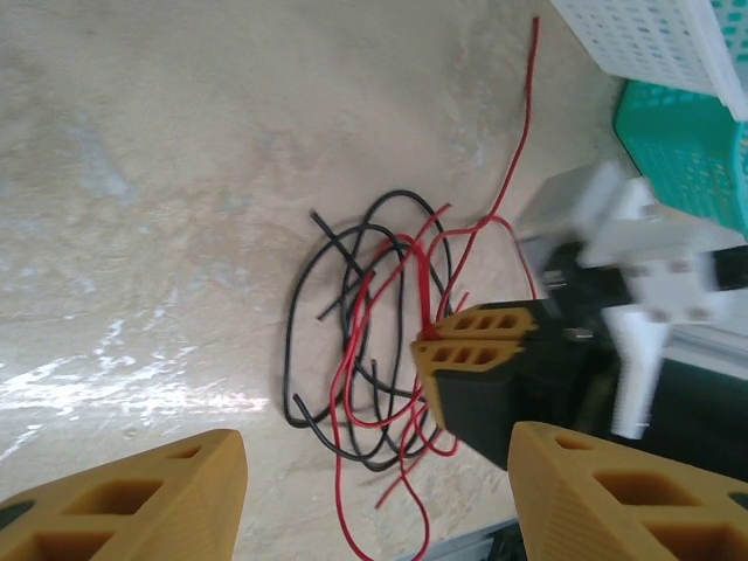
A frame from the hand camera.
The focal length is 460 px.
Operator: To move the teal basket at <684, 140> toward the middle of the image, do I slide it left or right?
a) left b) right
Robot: a
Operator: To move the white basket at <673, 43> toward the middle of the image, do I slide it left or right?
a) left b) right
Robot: a
